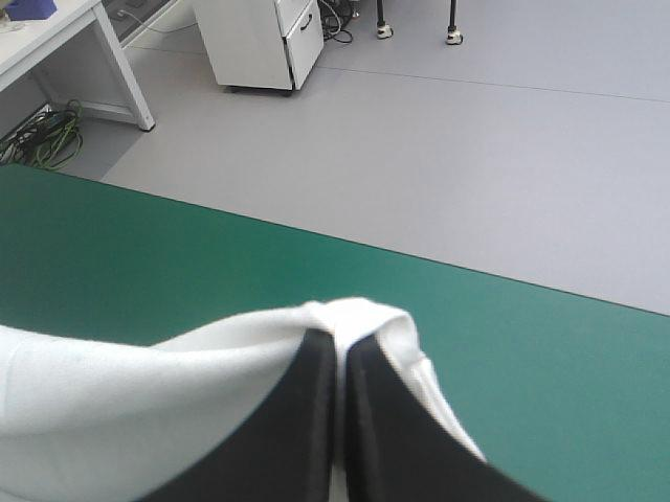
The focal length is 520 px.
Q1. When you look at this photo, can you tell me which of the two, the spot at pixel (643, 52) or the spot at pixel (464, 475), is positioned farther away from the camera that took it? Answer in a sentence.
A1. Seen from the camera, of the spot at pixel (643, 52) and the spot at pixel (464, 475) the further one is the spot at pixel (643, 52).

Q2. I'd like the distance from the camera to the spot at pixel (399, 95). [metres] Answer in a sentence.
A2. From the viewpoint of this photo, the spot at pixel (399, 95) is 1.74m away.

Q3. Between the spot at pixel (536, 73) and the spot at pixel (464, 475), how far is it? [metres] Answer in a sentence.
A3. The distance from the spot at pixel (464, 475) to the spot at pixel (536, 73) is 1.86m.

